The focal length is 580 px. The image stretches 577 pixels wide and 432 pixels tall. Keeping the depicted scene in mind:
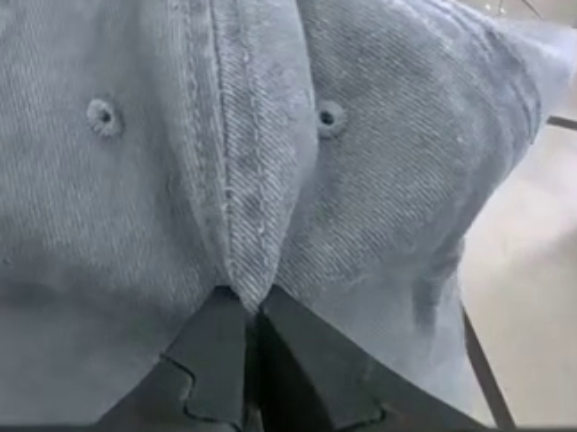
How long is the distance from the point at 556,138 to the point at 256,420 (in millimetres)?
2857

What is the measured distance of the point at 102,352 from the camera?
11.1cm

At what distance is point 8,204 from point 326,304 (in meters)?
0.064

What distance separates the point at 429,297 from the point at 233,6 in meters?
0.074

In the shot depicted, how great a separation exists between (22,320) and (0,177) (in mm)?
30

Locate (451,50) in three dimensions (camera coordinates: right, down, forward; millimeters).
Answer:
(32, -33, 123)

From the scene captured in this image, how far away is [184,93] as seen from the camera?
4.13 inches

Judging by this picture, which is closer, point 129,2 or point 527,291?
point 129,2

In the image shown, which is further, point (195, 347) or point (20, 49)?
point (20, 49)

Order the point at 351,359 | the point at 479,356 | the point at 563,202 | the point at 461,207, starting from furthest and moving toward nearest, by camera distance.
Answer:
the point at 563,202, the point at 479,356, the point at 461,207, the point at 351,359

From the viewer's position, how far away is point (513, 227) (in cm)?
217.6

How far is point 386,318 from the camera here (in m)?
0.126

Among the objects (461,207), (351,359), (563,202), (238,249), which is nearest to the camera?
(351,359)

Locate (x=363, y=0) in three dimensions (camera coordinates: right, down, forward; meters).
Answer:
(0.015, -0.044, 0.122)

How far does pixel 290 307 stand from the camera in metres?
0.094

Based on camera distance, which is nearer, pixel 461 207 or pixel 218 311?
pixel 218 311

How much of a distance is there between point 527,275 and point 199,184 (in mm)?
2126

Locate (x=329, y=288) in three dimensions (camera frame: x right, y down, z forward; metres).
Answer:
(0.007, 0.014, 0.115)

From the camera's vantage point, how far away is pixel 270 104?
0.108 metres

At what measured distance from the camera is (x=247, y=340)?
87mm

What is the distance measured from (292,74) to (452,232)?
4.7cm

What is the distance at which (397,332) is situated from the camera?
12.8 centimetres

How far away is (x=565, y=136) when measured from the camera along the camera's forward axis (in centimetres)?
274.0
